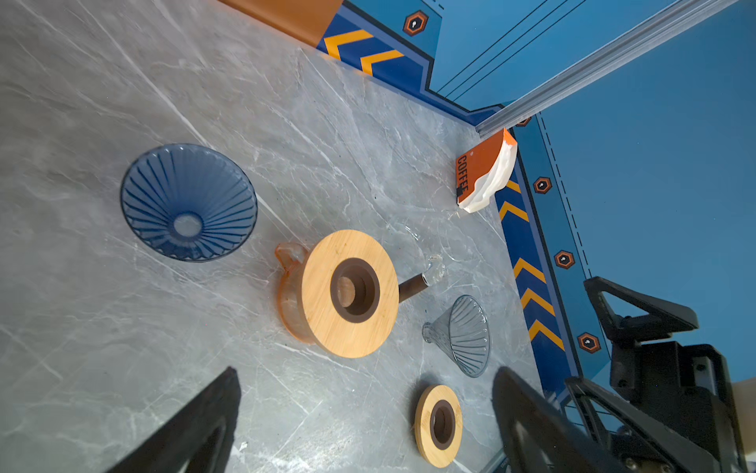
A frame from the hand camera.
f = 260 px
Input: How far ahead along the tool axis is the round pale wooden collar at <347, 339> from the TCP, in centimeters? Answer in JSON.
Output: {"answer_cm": 12.1}
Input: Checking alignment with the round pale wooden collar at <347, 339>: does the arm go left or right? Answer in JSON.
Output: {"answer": "left"}
